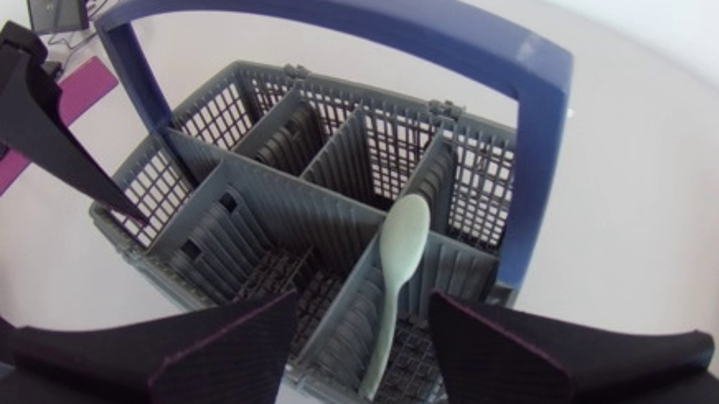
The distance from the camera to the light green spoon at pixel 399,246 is 5.7 in.
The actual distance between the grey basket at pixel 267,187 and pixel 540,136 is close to 5.9 in.
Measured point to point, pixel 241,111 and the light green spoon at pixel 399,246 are 7.3 in apart.
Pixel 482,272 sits 6.3 in from the camera.
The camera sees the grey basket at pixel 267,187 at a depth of 7.8 in.
